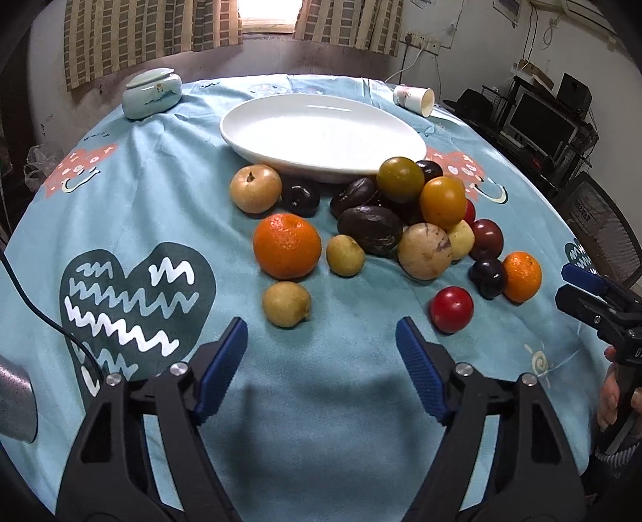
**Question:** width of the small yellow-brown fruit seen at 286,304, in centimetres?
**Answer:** 2.8

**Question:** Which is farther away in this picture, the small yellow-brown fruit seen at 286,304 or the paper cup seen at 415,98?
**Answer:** paper cup

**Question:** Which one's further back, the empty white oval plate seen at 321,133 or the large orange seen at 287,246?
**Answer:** empty white oval plate

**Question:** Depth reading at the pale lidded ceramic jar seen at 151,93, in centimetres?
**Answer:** 30.3

